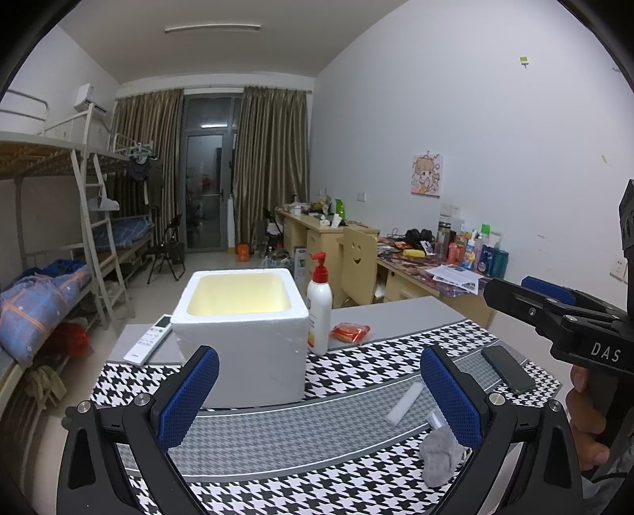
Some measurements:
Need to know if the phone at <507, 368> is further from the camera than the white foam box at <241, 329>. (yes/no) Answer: yes
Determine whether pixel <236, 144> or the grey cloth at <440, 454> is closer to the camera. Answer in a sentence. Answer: Comparing how far pixel <236, 144> and the grey cloth at <440, 454> are from the camera, the nearer is the grey cloth at <440, 454>.
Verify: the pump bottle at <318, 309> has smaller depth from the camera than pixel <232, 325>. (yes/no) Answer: no
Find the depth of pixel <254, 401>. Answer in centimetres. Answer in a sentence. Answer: Seen from the camera, pixel <254, 401> lies at a depth of 32.2 cm.
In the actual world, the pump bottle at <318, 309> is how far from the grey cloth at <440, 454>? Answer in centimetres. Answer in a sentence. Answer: The straight-line distance between the pump bottle at <318, 309> and the grey cloth at <440, 454> is 31.1 cm.
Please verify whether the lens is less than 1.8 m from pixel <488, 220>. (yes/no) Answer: yes
